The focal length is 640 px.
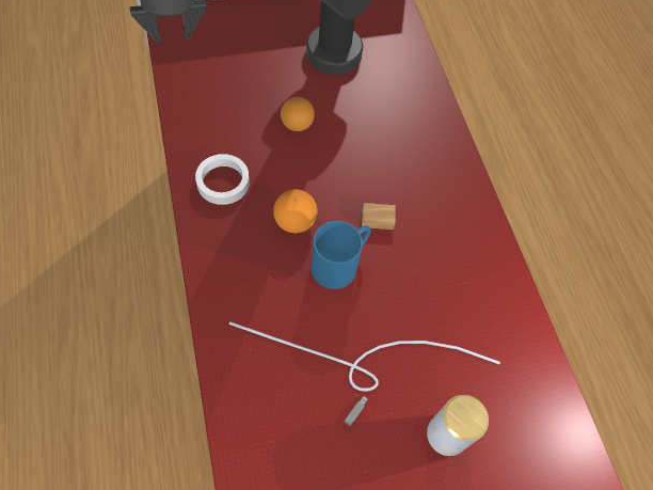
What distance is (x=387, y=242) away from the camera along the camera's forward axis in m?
1.17

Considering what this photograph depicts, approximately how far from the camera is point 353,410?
1012 mm

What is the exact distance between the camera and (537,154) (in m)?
2.08

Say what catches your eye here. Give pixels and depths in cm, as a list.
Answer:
- can (458, 425): 89.9 cm
- block (378, 216): 116.9 cm

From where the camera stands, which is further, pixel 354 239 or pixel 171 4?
pixel 354 239

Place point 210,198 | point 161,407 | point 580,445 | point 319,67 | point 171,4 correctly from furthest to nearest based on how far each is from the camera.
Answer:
point 161,407 > point 319,67 > point 210,198 > point 580,445 > point 171,4

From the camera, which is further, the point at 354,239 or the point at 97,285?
the point at 97,285

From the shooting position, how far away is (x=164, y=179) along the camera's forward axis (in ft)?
6.36

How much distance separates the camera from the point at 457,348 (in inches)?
42.45

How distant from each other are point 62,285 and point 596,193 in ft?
5.35

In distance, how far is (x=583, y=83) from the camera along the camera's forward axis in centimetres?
223.8

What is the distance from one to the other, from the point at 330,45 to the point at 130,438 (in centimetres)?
105.0

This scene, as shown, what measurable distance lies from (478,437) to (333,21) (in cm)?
82.7

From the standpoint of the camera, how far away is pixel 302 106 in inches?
48.65

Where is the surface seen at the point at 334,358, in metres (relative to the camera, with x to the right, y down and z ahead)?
(0.013, 0.188, 1.056)

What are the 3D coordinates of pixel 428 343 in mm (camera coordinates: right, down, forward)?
(173, 167, 1079)

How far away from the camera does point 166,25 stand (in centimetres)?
139.9

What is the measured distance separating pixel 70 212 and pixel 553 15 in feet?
6.09
